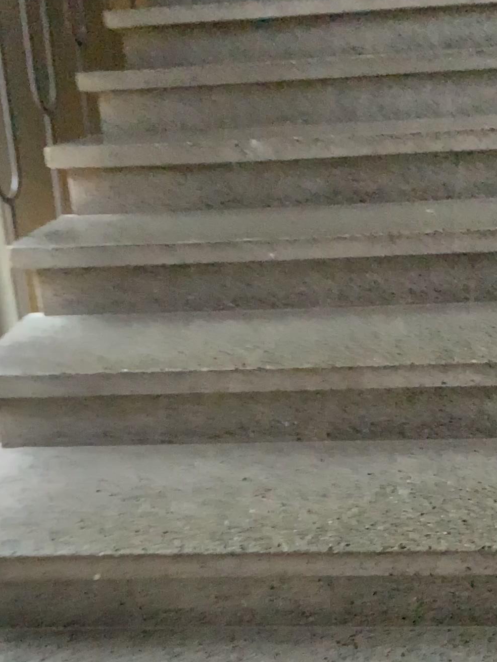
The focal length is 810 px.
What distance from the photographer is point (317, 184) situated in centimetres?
191

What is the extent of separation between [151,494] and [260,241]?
640 mm

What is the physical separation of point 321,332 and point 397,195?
0.58 metres

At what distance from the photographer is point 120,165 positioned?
1.93 m

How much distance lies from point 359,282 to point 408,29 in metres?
1.00

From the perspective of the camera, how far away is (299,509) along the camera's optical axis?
1244 millimetres

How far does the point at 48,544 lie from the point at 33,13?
218cm

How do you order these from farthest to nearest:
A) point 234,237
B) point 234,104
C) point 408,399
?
point 234,104 > point 234,237 > point 408,399

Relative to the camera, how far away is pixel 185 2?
2.65 m

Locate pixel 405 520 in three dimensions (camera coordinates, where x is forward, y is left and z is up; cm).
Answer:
(120, -23, -28)

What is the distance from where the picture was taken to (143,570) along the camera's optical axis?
115cm

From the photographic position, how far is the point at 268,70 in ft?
7.00

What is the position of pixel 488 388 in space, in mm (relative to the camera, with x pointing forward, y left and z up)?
(1427, -425, -102)

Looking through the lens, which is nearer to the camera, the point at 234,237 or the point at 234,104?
the point at 234,237

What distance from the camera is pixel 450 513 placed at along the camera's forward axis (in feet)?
3.96

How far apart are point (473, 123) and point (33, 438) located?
124 cm

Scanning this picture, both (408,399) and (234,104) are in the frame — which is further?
(234,104)

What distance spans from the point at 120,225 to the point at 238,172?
338mm

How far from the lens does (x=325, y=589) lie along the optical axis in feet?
3.99

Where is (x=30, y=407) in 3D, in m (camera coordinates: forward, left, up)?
(1.48, 0.40, -0.14)

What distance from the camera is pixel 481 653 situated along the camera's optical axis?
1146 mm

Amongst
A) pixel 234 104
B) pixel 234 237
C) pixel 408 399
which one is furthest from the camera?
pixel 234 104
